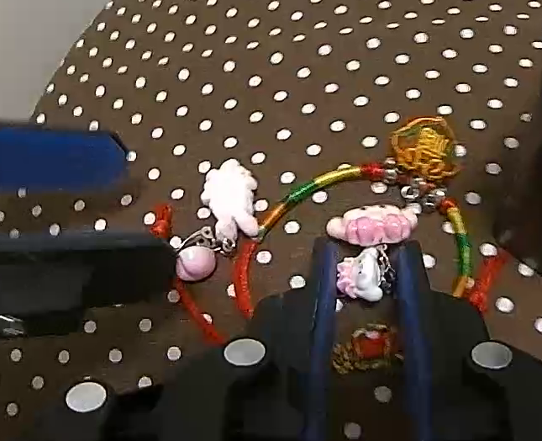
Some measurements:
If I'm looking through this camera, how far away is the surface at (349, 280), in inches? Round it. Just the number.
5
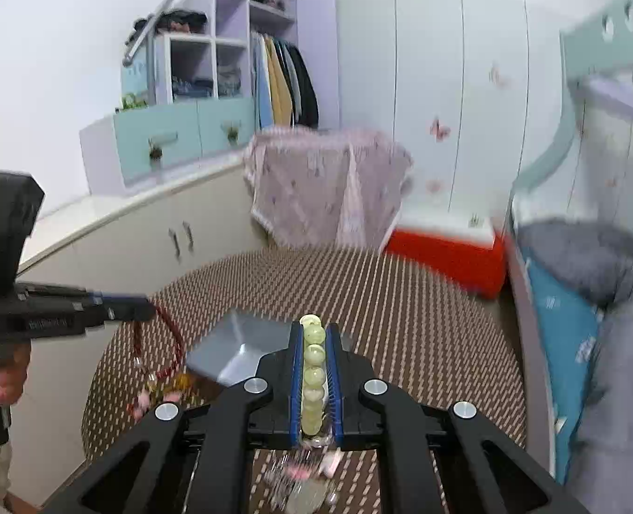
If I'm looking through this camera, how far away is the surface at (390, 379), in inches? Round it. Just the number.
12
